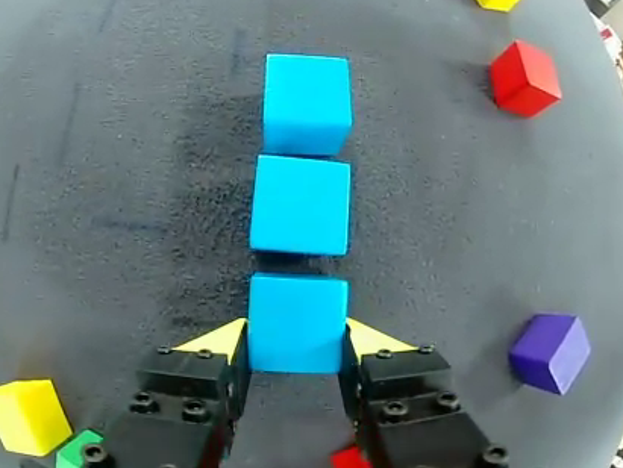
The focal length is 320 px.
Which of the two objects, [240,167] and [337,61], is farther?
[240,167]

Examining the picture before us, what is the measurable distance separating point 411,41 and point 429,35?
16 mm

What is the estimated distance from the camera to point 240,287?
0.122 metres

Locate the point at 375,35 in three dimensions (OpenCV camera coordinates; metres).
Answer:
(0.035, -0.104, 0.143)

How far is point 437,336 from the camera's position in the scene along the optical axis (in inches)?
5.15

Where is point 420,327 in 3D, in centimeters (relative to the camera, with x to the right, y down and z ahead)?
(4.8, 4.2, 13.0)

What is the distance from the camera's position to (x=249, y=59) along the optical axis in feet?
0.432

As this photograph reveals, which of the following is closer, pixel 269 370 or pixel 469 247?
pixel 269 370

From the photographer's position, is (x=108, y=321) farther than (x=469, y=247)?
No

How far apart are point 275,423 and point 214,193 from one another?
10.0 cm

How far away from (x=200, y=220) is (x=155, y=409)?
77 millimetres

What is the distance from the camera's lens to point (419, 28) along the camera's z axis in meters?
0.148

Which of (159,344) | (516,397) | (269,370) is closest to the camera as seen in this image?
(269,370)

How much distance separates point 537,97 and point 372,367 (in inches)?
6.32

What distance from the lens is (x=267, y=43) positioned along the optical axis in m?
0.134

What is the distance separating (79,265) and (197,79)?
0.100 m

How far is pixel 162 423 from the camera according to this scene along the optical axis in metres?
0.059

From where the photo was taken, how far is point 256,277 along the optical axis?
0.095 metres

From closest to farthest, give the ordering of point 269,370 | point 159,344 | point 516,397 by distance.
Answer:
1. point 269,370
2. point 159,344
3. point 516,397

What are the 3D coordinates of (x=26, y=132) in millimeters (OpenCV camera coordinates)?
(-149, -49, 111)

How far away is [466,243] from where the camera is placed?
0.450 feet

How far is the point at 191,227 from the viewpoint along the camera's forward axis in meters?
0.121

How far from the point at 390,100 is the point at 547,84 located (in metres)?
0.094
